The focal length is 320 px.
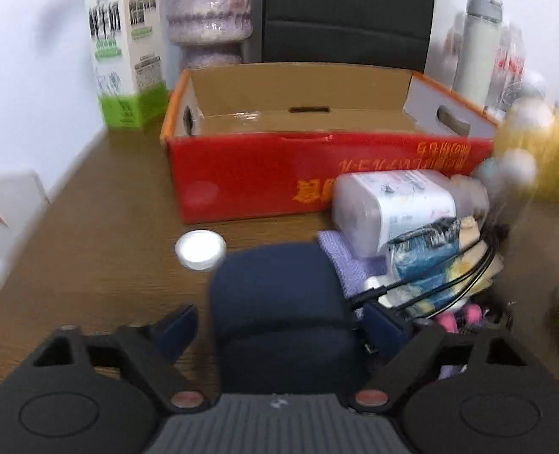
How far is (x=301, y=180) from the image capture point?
226 millimetres

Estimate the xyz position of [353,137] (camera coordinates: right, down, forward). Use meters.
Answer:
(0.051, -0.062, 0.209)

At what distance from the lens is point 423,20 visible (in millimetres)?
364

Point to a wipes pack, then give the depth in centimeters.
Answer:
[394,204], 17.9 centimeters

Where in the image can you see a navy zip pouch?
[280,284]

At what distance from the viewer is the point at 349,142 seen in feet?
0.690

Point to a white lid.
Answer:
(200, 250)

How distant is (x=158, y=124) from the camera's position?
1.257ft

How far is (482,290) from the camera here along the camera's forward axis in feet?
0.502

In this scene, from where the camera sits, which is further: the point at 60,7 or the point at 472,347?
the point at 60,7

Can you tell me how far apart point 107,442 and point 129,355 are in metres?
0.034

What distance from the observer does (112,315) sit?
0.171 m

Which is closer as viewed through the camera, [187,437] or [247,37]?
[187,437]

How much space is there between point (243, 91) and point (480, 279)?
355 mm

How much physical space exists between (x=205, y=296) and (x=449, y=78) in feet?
2.096

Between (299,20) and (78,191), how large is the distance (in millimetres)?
364

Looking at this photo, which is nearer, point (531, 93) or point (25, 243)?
point (25, 243)

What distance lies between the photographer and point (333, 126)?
38.3 cm

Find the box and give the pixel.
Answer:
(264, 171)

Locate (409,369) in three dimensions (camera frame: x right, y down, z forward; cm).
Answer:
(3.3, 3.6, 6.9)

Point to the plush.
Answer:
(546, 167)

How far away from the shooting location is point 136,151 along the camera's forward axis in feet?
1.073
